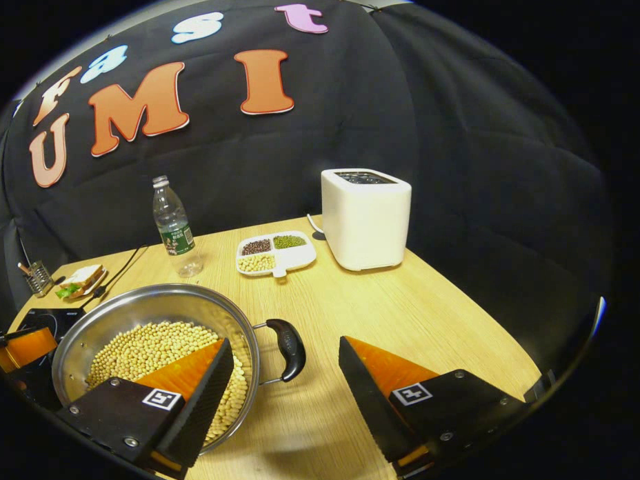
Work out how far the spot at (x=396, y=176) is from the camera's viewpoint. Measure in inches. I'd say 28.1 in.
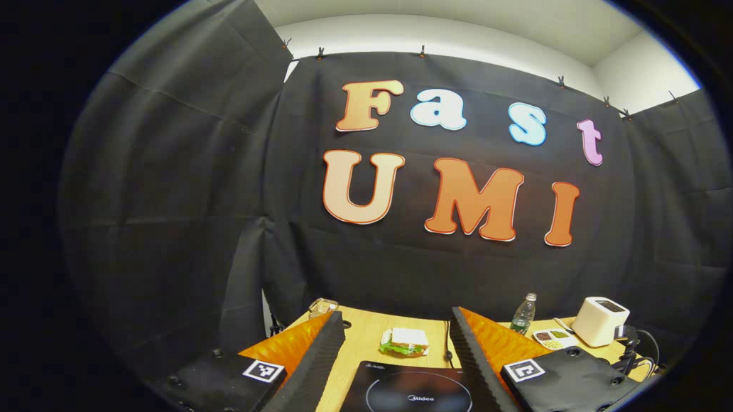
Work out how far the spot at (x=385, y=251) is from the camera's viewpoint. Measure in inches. I'd say 33.0 in.
